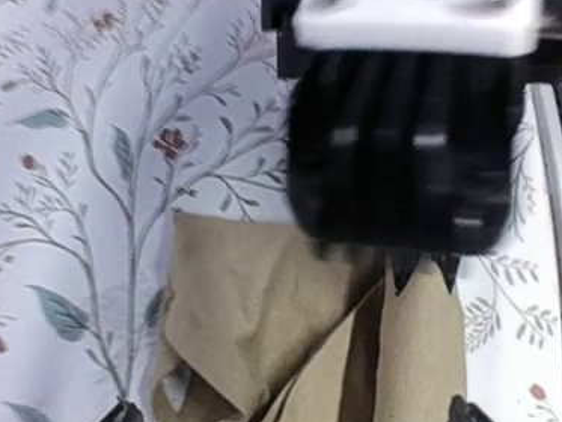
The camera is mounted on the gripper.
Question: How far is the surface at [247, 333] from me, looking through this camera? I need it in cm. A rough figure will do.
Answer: 17

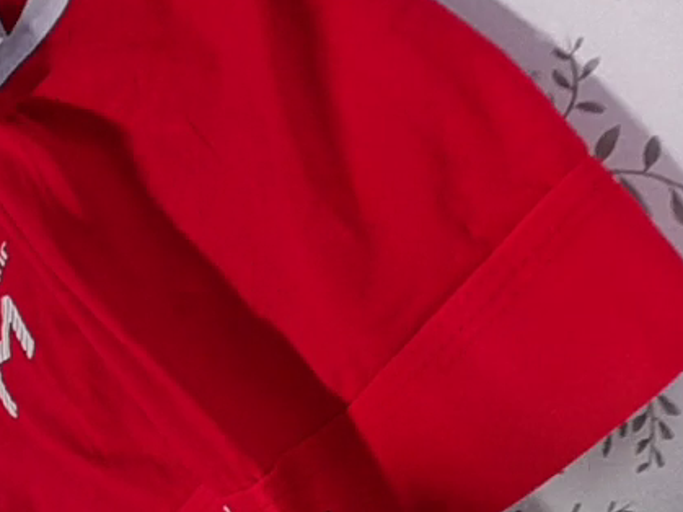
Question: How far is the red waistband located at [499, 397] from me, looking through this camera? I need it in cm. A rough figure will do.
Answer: 10

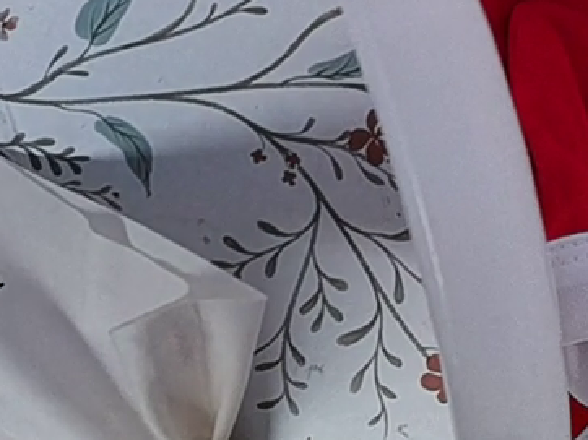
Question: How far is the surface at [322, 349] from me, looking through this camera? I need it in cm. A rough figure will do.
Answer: 17

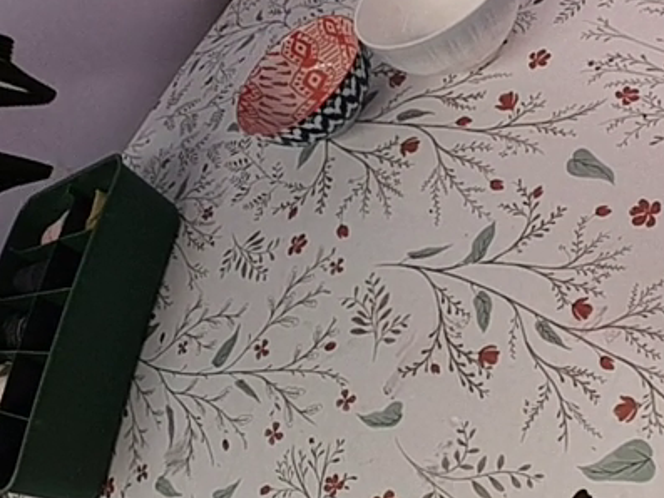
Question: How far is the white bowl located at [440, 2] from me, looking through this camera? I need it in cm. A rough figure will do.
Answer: 39

